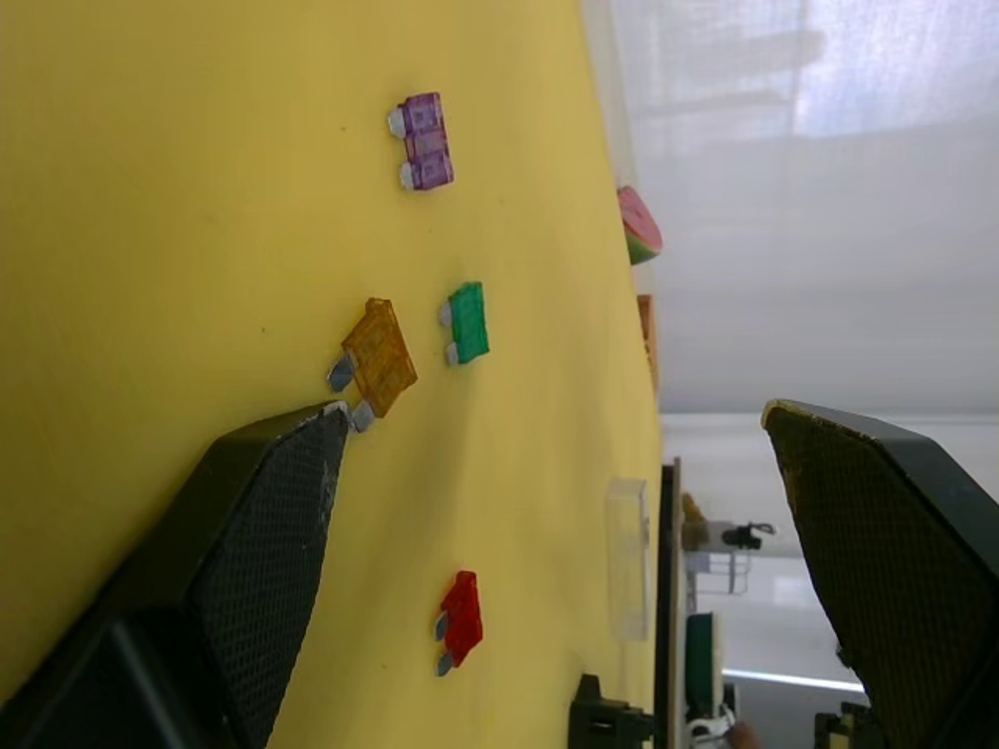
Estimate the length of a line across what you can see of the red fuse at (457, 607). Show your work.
True span ~ 2.1 cm
Endpoints: (456, 575), (460, 665)
Span in the image = sqrt((460 - 456)**2 + (665 - 575)**2) = 90 px
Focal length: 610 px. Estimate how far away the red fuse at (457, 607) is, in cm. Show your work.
Distance = focal length * true span / span in the image = 610 * 2.1 / 90 = 14.2 cm
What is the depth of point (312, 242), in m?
0.099
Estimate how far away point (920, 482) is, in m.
0.065
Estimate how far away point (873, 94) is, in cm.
78.1
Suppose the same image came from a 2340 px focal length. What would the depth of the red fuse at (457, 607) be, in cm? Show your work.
Distance = focal length * true span / span in the image = 2340 * 2.1 / 90 = 54.6 cm
